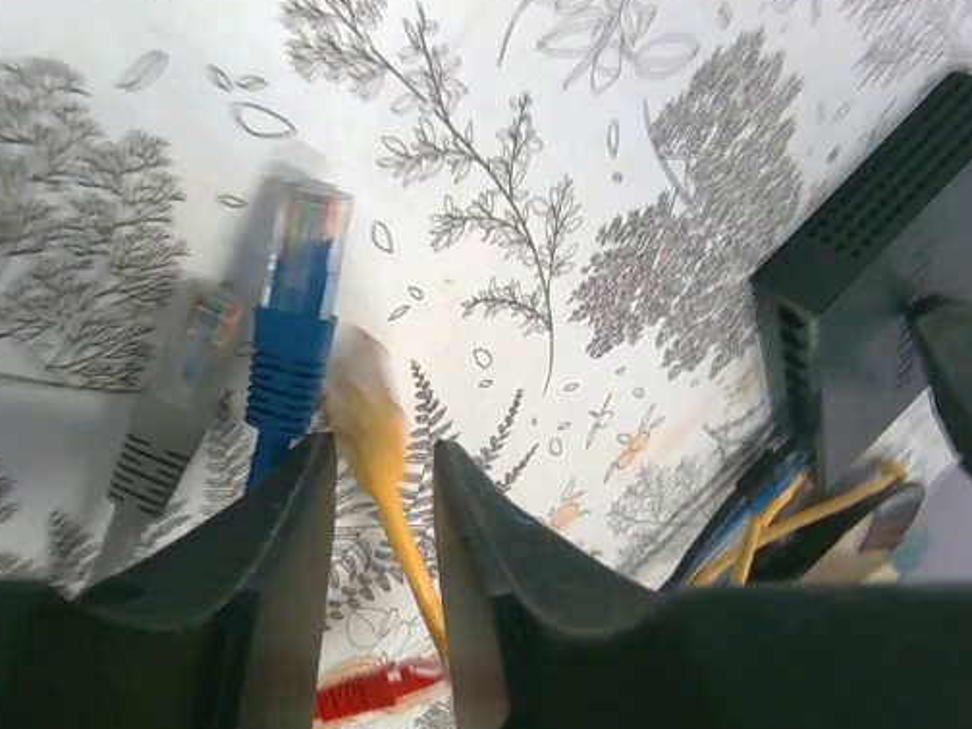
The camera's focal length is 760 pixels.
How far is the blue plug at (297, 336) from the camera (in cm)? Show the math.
Real size ≈ 1.3 cm
Opposite edges: (255, 331), (329, 340)
Size in pixels = sqrt((329 - 255)^2 + (340 - 331)^2) = 75 px
Distance = focal length * real size / size in pixels = 760 * 1.3 / 75 = 13.2 cm
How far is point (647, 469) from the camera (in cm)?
28.0
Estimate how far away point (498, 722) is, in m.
0.065
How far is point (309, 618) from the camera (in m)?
0.110
